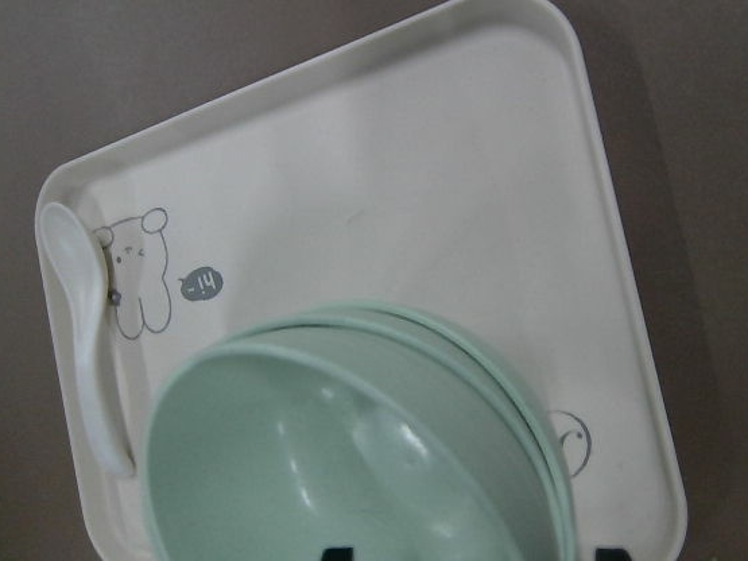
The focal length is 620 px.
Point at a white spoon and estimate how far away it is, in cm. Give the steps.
Pixel: (74, 254)
Endpoints: (63, 205), (124, 476)
Size in the image = sqrt((124 - 63)^2 + (476 - 205)^2) = 278 px
Real size ≈ 14.2 cm
Distance = focal length * real size / size in the image = 620 * 14.2 / 278 = 31.7 cm
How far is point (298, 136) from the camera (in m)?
0.27
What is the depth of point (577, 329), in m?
0.22
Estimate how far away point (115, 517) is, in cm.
32.9
